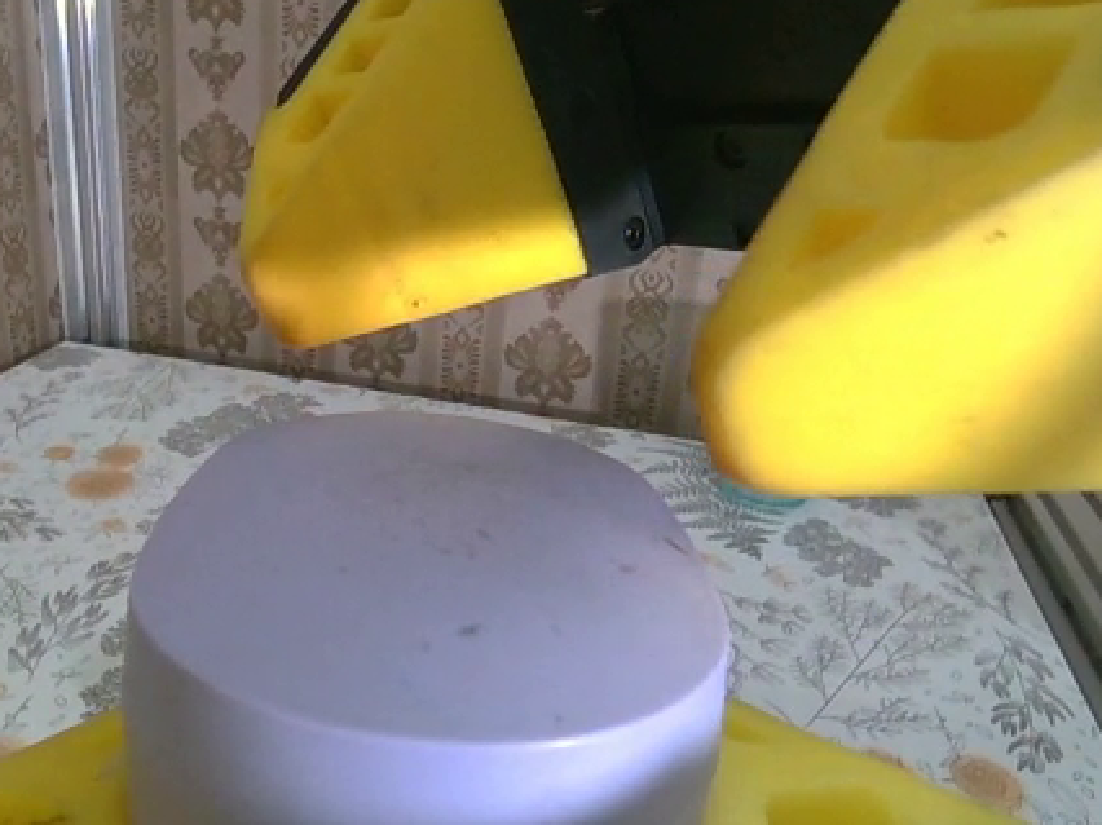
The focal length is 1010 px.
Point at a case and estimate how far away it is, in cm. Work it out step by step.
Pixel: (428, 632)
Opposite edges: (122, 703), (725, 703)
Size in pixels = 725 − 122 = 603 px
Physical size ≈ 3.5 cm
Distance = focal length × physical size / size in pixels = 1010 × 3.5 / 603 = 5.9 cm
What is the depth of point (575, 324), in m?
0.77
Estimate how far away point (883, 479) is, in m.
0.08
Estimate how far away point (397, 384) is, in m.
0.83
